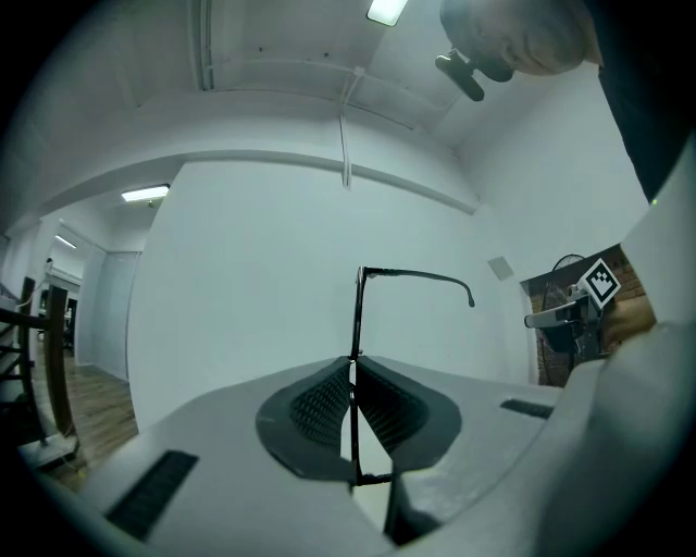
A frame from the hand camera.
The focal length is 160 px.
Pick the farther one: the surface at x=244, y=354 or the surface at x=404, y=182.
The surface at x=404, y=182
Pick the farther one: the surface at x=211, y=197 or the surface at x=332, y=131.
The surface at x=332, y=131
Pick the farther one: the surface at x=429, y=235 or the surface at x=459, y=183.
The surface at x=459, y=183
